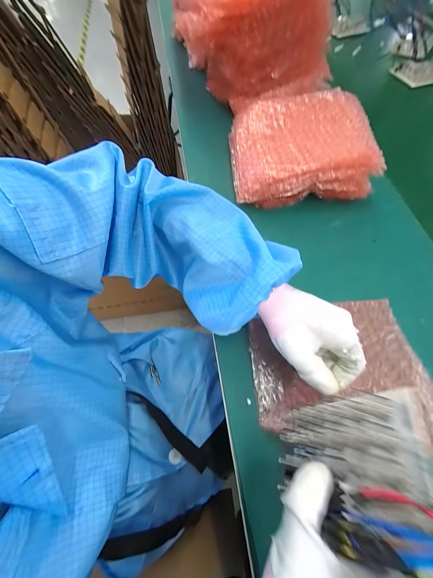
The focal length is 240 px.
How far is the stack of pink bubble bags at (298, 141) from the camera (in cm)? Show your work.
Edge pixels: (229, 149), (381, 150)
Real size ≈ 24.8 cm
Size in the image = √((381 - 229)² + (150 - 149)²) = 152 px
Depth = focal length × real size / size in the image = 240 × 24.8 / 152 = 39.2 cm
